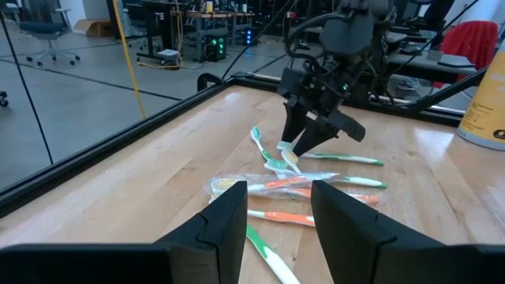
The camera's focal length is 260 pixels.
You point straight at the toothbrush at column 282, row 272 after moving 0.6 in to the right and 5.4 in down.
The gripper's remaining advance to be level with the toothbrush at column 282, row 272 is 3.3 in.
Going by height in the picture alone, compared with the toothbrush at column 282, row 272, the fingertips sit higher.
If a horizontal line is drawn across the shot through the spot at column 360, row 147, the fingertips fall below it.
